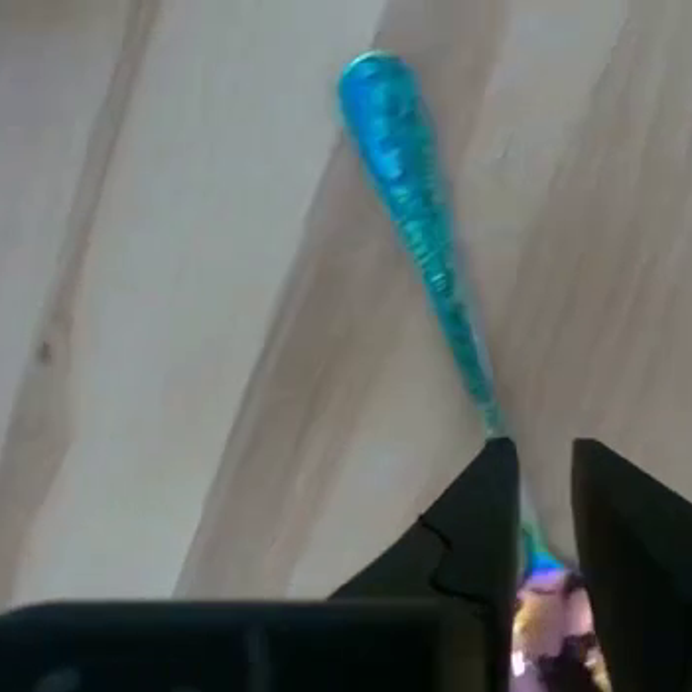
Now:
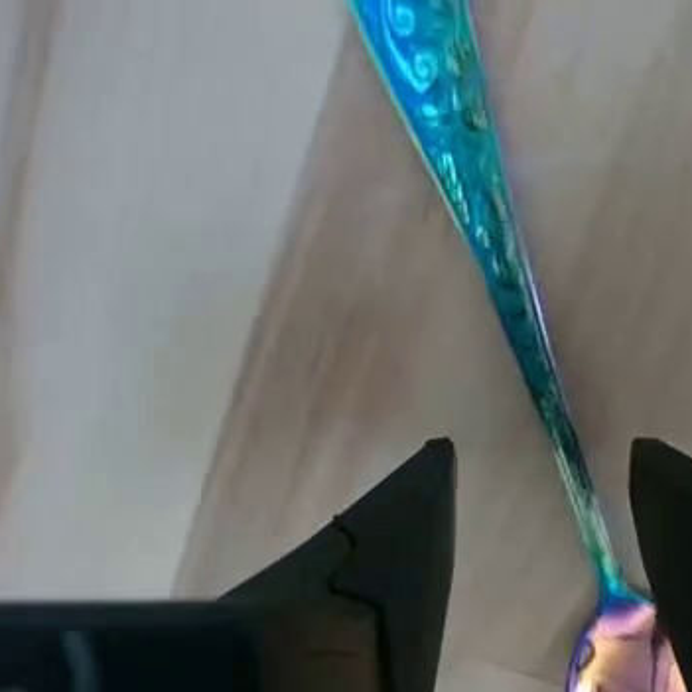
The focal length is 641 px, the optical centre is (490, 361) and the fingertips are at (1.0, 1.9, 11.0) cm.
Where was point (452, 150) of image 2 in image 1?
[414, 220]
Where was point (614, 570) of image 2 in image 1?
[539, 540]
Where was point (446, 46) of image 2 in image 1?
[412, 146]
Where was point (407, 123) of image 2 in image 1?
[381, 200]
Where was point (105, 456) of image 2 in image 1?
[138, 449]
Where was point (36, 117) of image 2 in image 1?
[101, 190]
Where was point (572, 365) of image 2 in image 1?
[505, 376]
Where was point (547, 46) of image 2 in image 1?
[485, 146]
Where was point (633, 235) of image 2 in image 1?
[549, 279]
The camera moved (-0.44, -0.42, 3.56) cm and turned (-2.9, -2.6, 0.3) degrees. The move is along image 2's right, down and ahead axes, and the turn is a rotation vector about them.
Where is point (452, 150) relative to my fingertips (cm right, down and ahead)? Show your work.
Same point in image 1: (414, 220)
Lens distortion: small
Without the rotation = (414, 220) rotated by (2.9, 2.6, -0.3) degrees = (442, 187)
Disparity in y = 187 - 150 = 37 px
Pixels from centre = 187 - 361 = -174 px
Depth = (focal length * move down - pixels from centre * move ahead) / disparity = (641 * (-0.42) - (-174) * 3.56) / 37 = (-269.22 - (-619.44)) / 37 = 350.22 / 37 = 9.5 cm
Right of the camera = (x - centre x) * depth / focal length = (452 - 490) * 9.5 / 641 = -0.6 cm
Down from the camera = (y - centre y) * depth / focal length = (150 - 361) * 9.5 / 641 = -3.1 cm
From the fingertips = (right, down, depth) - fingertips = (-0.6, -3.1, 9.5) - (1.0, 1.9, 11.0) = (-1.6, -5.0, -1.5) cm
Between the fingers? no
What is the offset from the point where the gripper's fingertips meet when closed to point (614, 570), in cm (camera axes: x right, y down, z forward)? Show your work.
Same point in image 1: (539, 540)
Lens distortion: small
Without the rotation = (539, 540) rotated by (2.9, 2.6, -0.3) degrees = (568, 506)
Disparity in y = 506 - 570 = -64 px
Pixels from centre = 506 - 361 = 145 px
Depth = (focal length * move down - pixels from centre * move ahead) / disparity = (641 * (-0.42) - 145 * 3.56) / (-64) = (-269.22 - 516.2) / (-64) = -785.42 / (-64) = 12.3 cm
Right of the camera = (x - centre x) * depth / focal length = (614 - 490) * 12.3 / 641 = 2.4 cm
Down from the camera = (y - centre y) * depth / focal length = (570 - 361) * 12.3 / 641 = 4.0 cm
From the fingertips = (right, down, depth) - fingertips = (2.4, 4.0, 12.3) - (1.0, 1.9, 11.0) = (1.4, 2.1, 1.3) cm
Between the fingers? no
